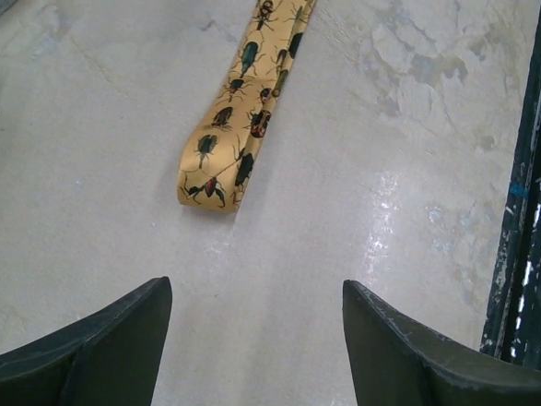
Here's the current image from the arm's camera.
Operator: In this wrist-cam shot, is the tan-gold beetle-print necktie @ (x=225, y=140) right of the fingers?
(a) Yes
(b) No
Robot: (b) No
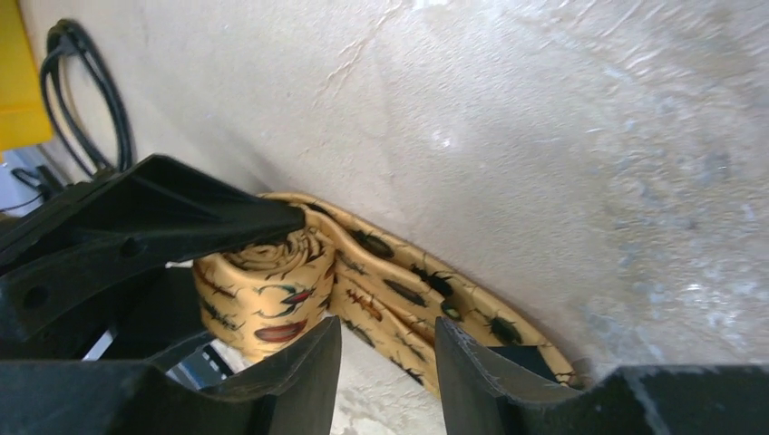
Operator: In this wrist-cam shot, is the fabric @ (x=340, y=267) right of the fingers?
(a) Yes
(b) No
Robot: (b) No
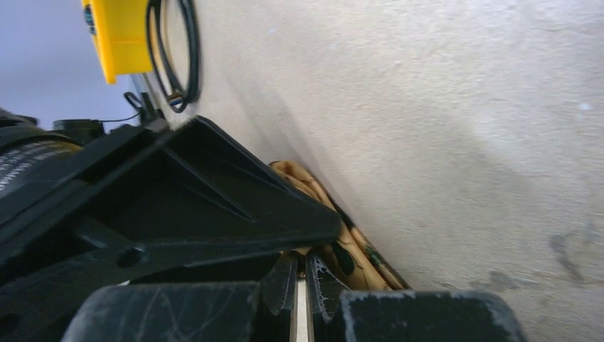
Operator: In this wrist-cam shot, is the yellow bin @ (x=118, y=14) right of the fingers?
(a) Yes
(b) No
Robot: (b) No
